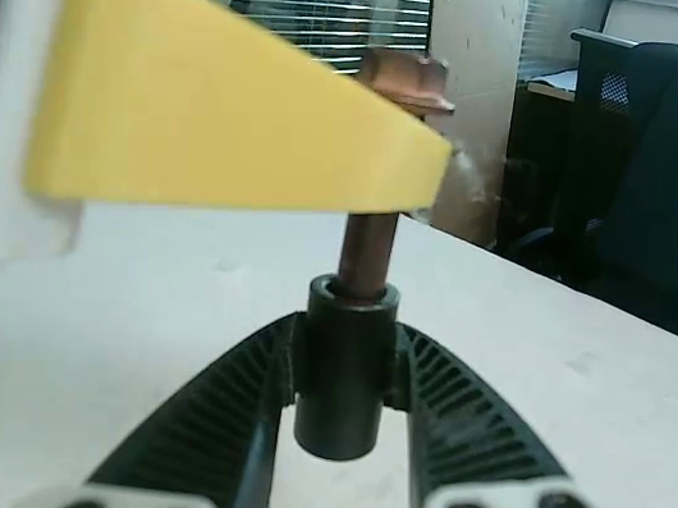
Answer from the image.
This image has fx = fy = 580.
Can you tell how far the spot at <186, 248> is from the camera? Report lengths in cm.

The camera is 45.6 cm from the spot at <186, 248>.

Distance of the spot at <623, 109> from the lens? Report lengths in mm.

The spot at <623, 109> sits about 524 mm away.

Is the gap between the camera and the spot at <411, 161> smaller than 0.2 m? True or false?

true

